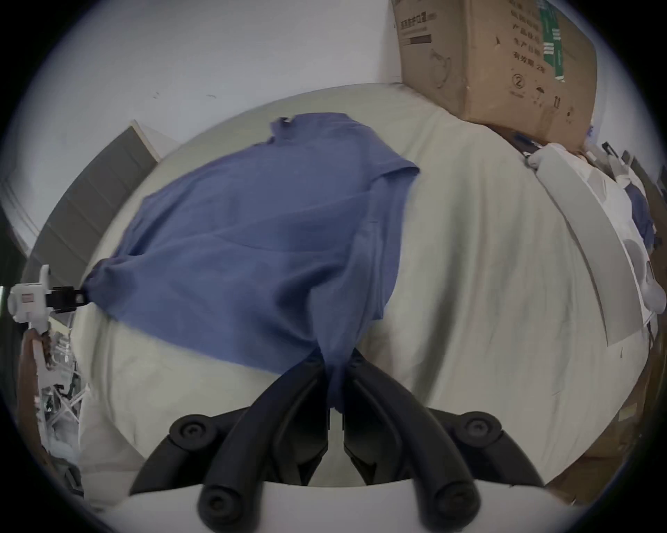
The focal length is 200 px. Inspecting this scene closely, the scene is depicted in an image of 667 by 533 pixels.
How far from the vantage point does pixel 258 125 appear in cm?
42.6

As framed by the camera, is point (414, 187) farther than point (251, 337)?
Yes

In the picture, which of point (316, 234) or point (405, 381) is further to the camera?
point (316, 234)

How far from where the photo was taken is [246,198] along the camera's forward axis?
22.3cm

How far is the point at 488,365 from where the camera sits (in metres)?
0.09

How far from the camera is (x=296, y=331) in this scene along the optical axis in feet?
0.42

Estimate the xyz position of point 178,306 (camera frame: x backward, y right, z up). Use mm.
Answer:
(-152, -151, -39)

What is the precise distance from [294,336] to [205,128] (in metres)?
1.25

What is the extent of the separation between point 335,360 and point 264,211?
0.17 m

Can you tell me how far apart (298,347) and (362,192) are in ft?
0.49

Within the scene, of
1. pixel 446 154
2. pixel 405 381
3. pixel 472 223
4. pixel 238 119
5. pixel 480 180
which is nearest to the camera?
pixel 405 381

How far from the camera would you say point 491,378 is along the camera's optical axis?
89mm

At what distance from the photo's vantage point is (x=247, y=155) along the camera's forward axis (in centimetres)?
29.2

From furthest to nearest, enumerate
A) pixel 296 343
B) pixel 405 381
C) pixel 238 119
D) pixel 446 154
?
pixel 238 119
pixel 446 154
pixel 296 343
pixel 405 381

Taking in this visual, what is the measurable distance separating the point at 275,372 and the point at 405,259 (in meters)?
0.13

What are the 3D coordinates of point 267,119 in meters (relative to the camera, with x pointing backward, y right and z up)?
(-0.444, -0.187, 0.420)

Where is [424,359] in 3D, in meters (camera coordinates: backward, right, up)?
(-0.108, 0.057, -0.058)

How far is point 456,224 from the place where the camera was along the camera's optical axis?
0.15m

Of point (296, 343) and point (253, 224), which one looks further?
point (253, 224)

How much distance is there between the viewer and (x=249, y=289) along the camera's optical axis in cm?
14.7

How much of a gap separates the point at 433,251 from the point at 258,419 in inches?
6.07

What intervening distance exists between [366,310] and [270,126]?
49.5 cm

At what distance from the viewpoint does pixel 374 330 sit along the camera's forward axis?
0.408 feet
